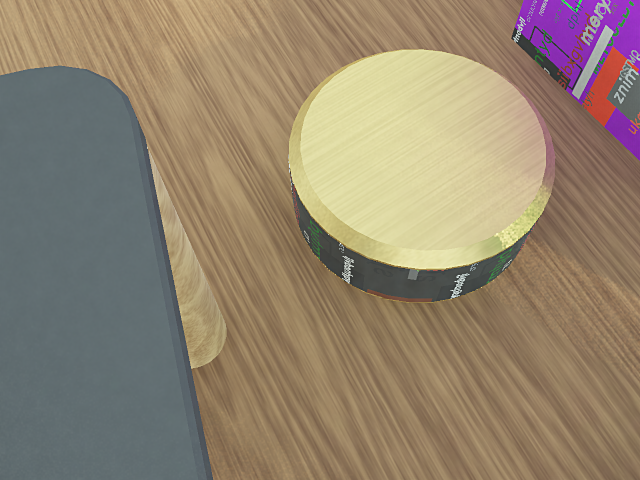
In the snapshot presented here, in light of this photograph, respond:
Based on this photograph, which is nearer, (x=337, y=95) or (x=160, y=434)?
(x=160, y=434)

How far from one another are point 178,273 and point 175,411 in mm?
65

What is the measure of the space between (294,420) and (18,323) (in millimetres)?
115

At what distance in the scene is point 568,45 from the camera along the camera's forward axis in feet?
0.788

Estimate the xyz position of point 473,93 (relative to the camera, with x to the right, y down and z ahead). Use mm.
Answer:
(50, -48, 210)

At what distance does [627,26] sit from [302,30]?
0.126 m

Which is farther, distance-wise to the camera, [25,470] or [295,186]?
[295,186]

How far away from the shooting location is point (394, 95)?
0.211 metres

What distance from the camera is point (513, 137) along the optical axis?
202mm

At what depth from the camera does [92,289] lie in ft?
0.328

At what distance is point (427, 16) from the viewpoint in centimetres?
27.4

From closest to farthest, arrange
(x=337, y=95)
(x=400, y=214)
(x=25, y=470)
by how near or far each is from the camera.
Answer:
(x=25, y=470) → (x=400, y=214) → (x=337, y=95)

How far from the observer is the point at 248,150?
0.244 meters

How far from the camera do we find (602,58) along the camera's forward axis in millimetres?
229

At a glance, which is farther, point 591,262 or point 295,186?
point 591,262

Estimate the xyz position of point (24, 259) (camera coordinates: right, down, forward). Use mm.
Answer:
(-47, 3, 102)

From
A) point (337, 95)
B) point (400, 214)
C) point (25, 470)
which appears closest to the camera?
point (25, 470)

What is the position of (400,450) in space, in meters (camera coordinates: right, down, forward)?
(0.024, 0.063, 0.193)

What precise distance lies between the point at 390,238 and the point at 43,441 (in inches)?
4.61

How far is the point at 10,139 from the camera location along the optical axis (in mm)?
113

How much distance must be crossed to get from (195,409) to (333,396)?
0.367 ft

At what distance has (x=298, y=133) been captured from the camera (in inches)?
8.10

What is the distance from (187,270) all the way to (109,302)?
0.192 ft
